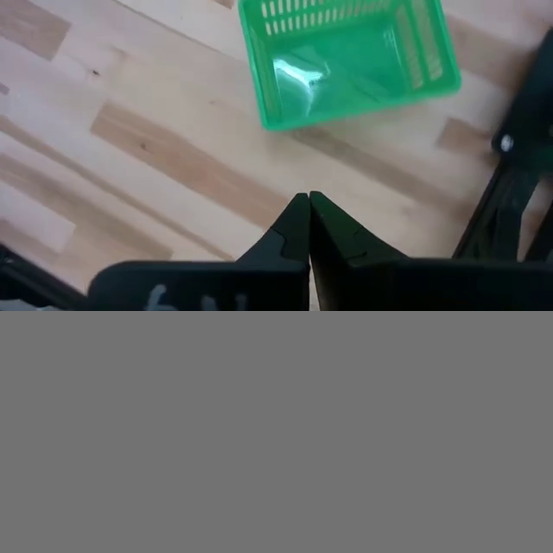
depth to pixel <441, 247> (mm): 252
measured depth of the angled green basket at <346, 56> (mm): 269
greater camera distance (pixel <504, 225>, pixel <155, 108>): pixel <155, 108>
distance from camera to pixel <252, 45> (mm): 223
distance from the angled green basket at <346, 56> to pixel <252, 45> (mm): 98
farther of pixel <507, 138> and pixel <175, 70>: pixel <175, 70>
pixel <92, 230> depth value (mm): 275
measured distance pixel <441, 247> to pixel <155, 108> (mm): 302
